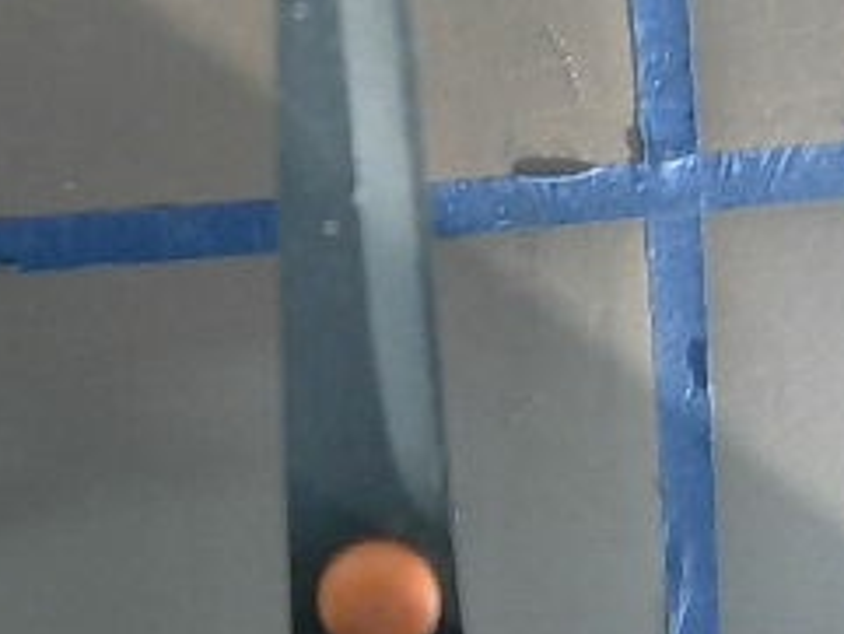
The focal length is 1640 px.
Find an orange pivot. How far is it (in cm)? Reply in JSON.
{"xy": [376, 590], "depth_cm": 14.4}
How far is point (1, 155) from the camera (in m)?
0.30
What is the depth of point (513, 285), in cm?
30.0
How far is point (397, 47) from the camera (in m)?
0.16
